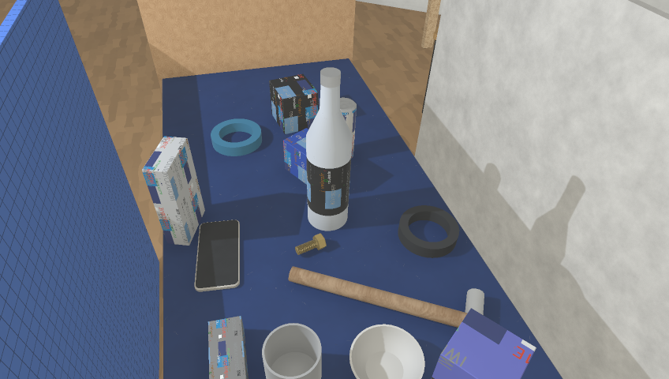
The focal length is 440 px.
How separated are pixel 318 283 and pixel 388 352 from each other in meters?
0.151

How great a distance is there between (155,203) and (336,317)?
13.55 inches

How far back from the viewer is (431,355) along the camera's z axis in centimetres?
64.7

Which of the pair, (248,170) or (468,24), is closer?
(248,170)

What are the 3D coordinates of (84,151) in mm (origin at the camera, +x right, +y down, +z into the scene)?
(-590, -90, 1049)

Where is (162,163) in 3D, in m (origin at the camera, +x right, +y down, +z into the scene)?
(-0.266, -0.041, 0.687)

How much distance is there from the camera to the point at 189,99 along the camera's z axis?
45.07 inches

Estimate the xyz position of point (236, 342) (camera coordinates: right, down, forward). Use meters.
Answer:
(-0.136, 0.211, 0.614)

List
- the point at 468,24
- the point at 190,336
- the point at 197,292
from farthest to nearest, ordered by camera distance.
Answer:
1. the point at 468,24
2. the point at 197,292
3. the point at 190,336

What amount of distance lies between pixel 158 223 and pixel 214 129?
101.8cm

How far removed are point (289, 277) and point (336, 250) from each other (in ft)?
0.353

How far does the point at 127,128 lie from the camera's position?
236.5 centimetres

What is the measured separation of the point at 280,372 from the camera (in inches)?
24.37

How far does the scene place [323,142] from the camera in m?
0.693

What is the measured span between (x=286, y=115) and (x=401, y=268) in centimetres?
45.1

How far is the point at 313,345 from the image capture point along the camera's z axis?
604 millimetres

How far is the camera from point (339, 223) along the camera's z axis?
0.818 meters

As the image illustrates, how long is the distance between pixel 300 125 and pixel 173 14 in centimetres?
44.4

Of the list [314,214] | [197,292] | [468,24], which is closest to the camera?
[197,292]

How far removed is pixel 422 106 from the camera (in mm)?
2595

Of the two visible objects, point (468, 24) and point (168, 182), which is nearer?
point (168, 182)

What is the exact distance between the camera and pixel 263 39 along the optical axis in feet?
4.030

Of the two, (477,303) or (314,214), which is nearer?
(477,303)
